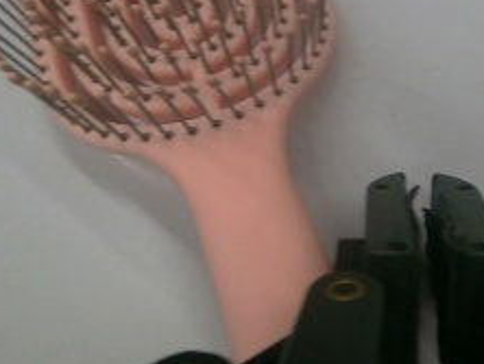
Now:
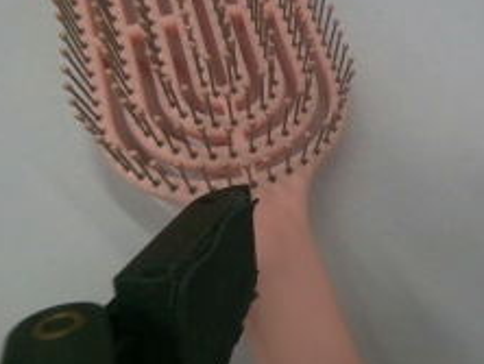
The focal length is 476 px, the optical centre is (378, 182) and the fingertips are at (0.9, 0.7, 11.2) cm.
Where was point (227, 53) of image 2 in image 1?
out of view
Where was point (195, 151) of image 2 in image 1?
[147, 93]
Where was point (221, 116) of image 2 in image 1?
[177, 50]
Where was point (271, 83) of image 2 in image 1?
[234, 3]
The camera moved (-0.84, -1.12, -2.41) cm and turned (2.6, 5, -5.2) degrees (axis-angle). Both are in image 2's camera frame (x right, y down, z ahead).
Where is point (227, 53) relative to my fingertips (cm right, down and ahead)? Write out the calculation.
Match in image 1: out of view, so can't triangulate
Depth ~ 13.9 cm
Right of the camera = (x - centre x) * depth / focal length = (227 - 378) * 13.9 / 476 = -4.4 cm
Down from the camera = (y - centre y) * depth / focal length = (53 - 182) * 13.9 / 476 = -3.8 cm
Offset = (right, down, depth) - fingertips = (-4.4, -3.8, 13.9) - (0.9, 0.7, 11.2) = (-5.3, -4.5, 2.7) cm
Between the fingers? no
